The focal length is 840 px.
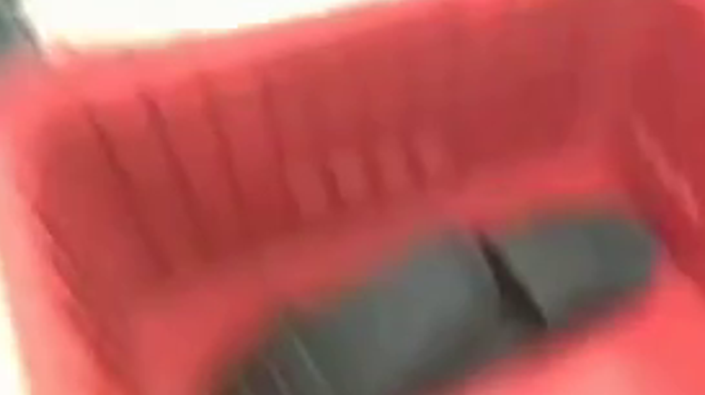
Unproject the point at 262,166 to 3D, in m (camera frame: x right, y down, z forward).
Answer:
(-0.057, -0.019, 0.571)

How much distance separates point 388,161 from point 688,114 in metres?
0.21

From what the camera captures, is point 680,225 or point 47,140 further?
point 680,225

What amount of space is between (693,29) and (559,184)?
178mm

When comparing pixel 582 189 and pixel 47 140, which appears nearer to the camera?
pixel 47 140

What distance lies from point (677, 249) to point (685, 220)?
2.7cm

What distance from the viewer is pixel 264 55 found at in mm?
505

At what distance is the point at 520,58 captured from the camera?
0.59m

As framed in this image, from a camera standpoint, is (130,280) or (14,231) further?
(130,280)

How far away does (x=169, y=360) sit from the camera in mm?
568

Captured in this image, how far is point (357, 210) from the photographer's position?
0.64m

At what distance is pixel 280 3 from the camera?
0.50 meters

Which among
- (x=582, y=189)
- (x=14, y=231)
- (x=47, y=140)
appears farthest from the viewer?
(x=582, y=189)

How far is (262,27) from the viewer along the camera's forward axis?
496mm

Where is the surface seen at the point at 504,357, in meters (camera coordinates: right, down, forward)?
(0.105, 0.110, 0.562)

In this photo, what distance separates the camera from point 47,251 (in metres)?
0.42

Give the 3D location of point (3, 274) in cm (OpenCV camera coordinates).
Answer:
(-15.1, 3.5, 38.7)

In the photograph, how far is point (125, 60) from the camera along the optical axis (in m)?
0.48

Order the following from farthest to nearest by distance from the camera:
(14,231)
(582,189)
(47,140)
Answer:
(582,189) → (47,140) → (14,231)

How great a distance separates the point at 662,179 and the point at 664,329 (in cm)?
11.1

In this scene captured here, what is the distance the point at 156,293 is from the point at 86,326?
0.15 m

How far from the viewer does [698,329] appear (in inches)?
22.77

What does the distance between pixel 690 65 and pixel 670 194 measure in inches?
4.13
